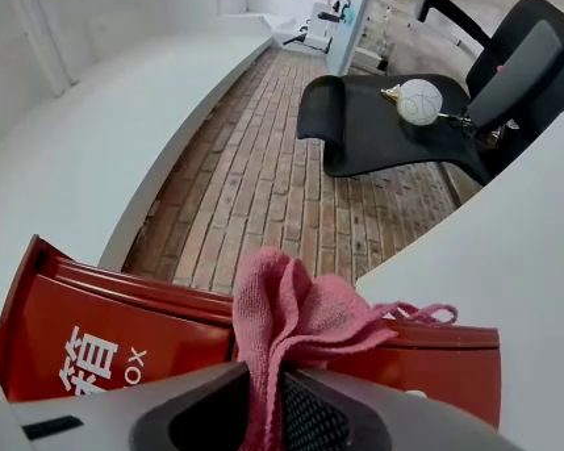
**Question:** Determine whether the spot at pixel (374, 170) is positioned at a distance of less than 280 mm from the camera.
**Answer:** no

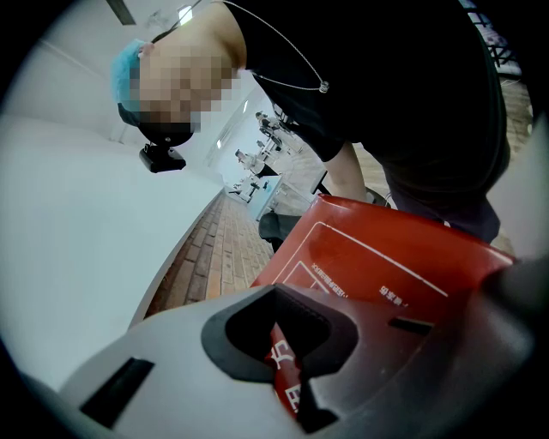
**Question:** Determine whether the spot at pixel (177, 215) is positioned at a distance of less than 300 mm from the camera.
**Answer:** no

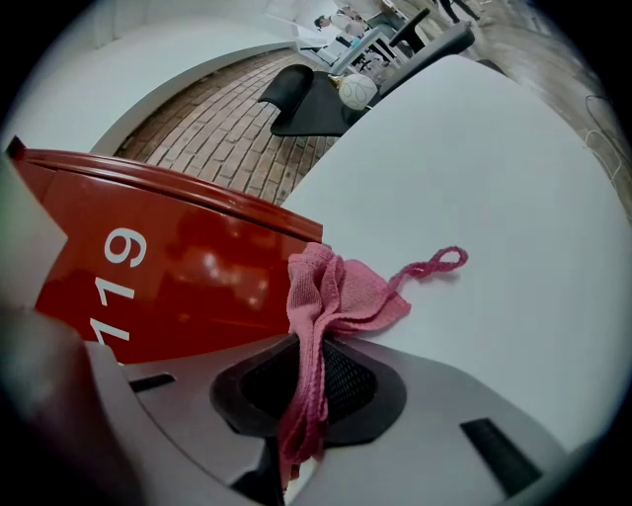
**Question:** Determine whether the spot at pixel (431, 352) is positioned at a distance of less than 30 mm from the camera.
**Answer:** no

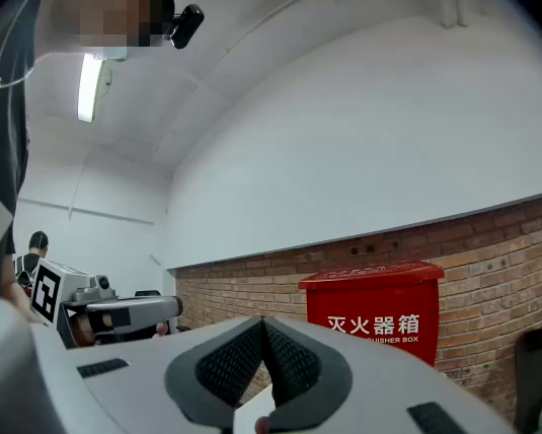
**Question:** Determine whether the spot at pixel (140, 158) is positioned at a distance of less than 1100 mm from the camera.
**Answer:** no

